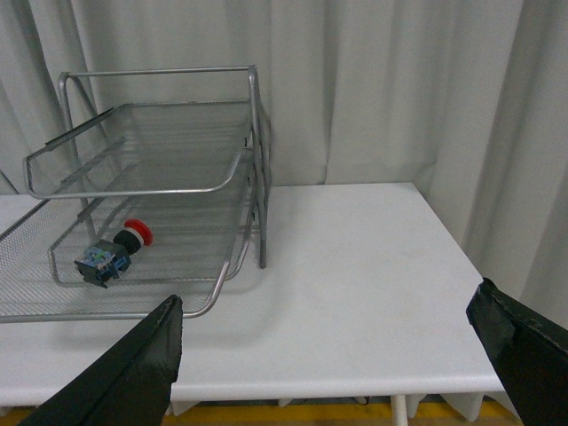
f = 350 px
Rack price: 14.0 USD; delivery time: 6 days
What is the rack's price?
14.0 USD
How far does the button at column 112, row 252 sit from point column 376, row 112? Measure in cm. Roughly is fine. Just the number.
52
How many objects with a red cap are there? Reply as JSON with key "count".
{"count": 1}
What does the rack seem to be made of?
It seems to be made of metal wire mesh and metal rods.
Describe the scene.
A tiered wire mesh rack stands on the left side of a white tabletop, with pale curtains hanging behind it. A small item with a red round top and a dark boxy end lies on one of the lower shelves. Two dark gripper fingers reach in from the bottom corners.
